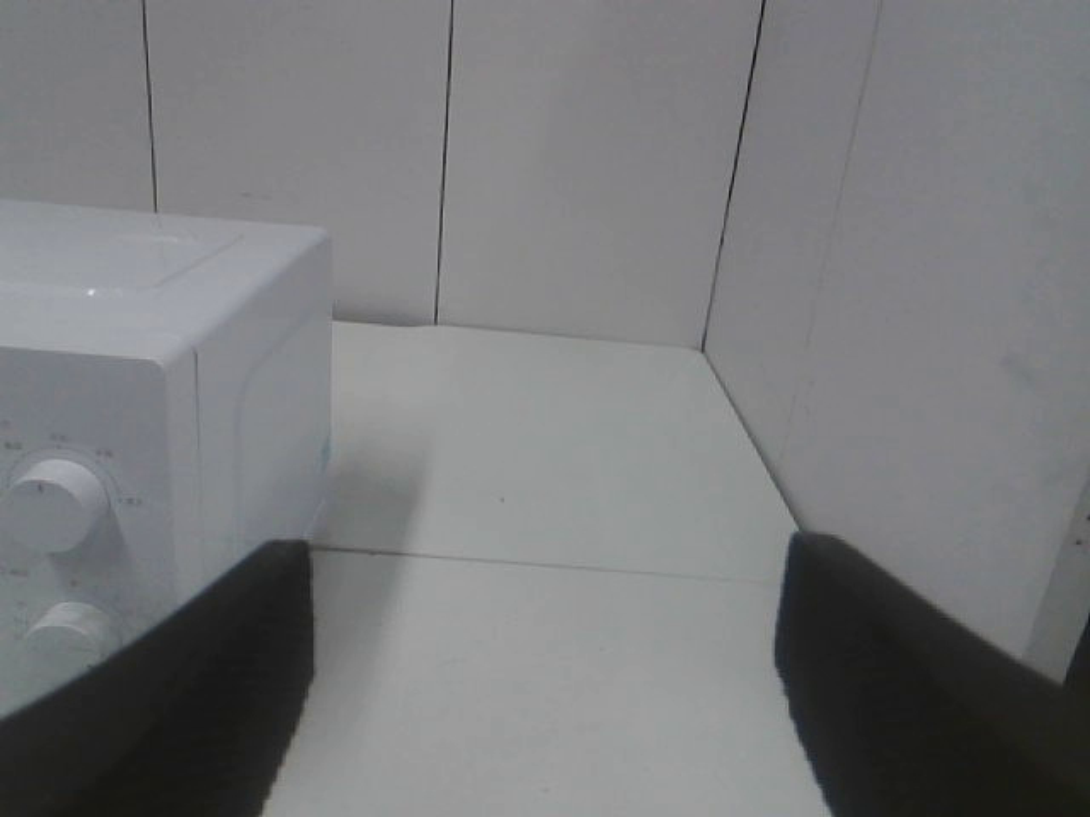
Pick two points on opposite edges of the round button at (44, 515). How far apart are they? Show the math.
True size ≈ 4.0 cm
Opposite edges: (19, 541), (89, 471)
Size in pixels = √((89 − 19)² + (541 − 471)²) = 99 px
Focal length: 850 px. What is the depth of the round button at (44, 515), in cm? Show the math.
Depth = focal length × true size / size in pixels = 850 × 4.0 / 99 = 34.3 cm
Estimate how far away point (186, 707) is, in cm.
8.0
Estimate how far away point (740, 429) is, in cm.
95.6
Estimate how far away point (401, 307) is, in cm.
112.4
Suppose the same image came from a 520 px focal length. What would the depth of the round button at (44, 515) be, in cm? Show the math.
Depth = focal length × true size / size in pixels = 520 × 4.0 / 99 = 21.0 cm
